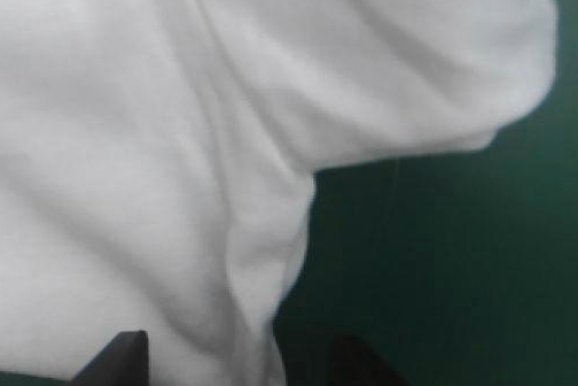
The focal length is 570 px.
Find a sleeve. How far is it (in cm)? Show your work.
Pixel: (359, 68)
Endpoints: (231, 72), (553, 72)
Apparent span = 553 - 231 = 322 px
Physical span ≈ 5.5 cm
Depth = focal length · physical span / apparent span = 570 · 5.5 / 322 = 9.7 cm
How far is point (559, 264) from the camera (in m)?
0.11
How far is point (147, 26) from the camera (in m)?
0.10
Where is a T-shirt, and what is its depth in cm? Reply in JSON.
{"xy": [96, 151], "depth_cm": 11.8}
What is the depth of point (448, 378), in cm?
12.8
